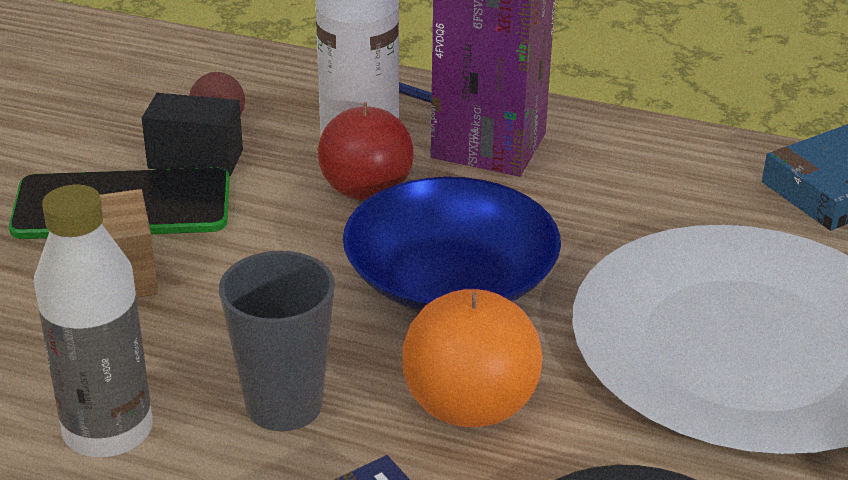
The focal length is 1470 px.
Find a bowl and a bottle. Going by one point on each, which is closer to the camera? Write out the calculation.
Bowl: pixel (450, 240), depth: about 101.2 cm
Bottle: pixel (91, 328), depth: about 78.9 cm
Compare the depths: 78.9 < 101.2
Answer: bottle
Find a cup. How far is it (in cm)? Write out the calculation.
Pixel: (279, 345)
Edges: (277, 251), (277, 430)
Size in pixels = 430 - 251 = 179 px
True size: about 10.5 cm
Depth = focal length * true size / size in pixels = 1470 * 10.5 / 179 = 86.2 cm
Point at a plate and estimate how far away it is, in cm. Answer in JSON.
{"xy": [724, 335], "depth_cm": 93.3}
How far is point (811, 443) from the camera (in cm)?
83.9
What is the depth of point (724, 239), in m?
1.001
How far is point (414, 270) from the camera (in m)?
0.984
